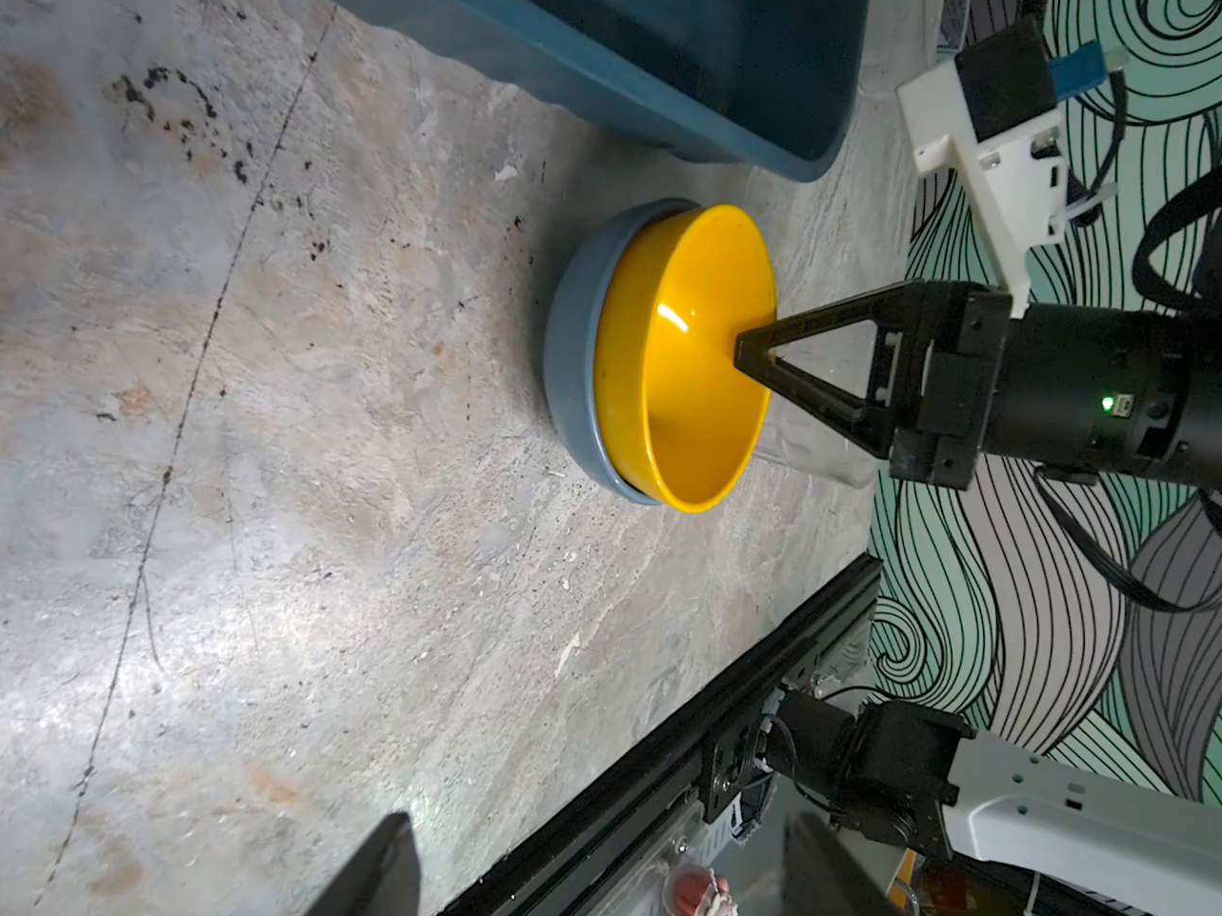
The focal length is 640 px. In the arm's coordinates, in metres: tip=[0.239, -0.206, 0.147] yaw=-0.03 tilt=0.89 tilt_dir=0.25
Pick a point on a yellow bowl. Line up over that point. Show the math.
Yellow bowl: pixel (691, 381)
Going straight down, the gripper lands at: (211, 582)
Gap right in the picture ~ 0.205 m
Gap up in the picture ~ 0.037 m
Picture right, in the arm's axes = (cos(yaw), sin(yaw)) = (cos(-0.03), sin(-0.03)) = (1.000, -0.030)
Picture up, in the arm's axes = (-sin(yaw), cos(yaw)) = (0.030, 1.000)
Move = gap right * picture right + gap up * picture up = 0.205 * (1.000, -0.030) + 0.037 * (0.030, 1.000) = (0.206, 0.031) m
Target = tip + move = (0.239, -0.206) + (0.206, 0.031) = (0.445, -0.175) m
Distance to move = sqrt(0.206**2 + 0.031**2) = 0.208 m
Lined up before the move (within 0.02 m)? 0.208 >= 0.02, so no
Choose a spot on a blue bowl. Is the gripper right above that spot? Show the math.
Blue bowl: pixel (570, 363)
Going straight down, the gripper lands at: (211, 582)
Gap right in the picture ~ 0.117 m
Gap up in the picture ~ 0.052 m
Picture right, in the arm's axes = (cos(yaw), sin(yaw)) = (cos(-0.03), sin(-0.03)) = (1.000, -0.030)
Picture up, in the arm's axes = (-sin(yaw), cos(yaw)) = (0.030, 1.000)
Move = gap right * picture right + gap up * picture up = 0.117 * (1.000, -0.030) + 0.052 * (0.030, 1.000) = (0.119, 0.048) m
Target = tip + move = (0.239, -0.206) + (0.119, 0.048) = (0.358, -0.158) m
Distance to move = sqrt(0.119**2 + 0.048**2) = 0.128 m
Lined up (within 0.02 m)? 0.128 >= 0.02, so no
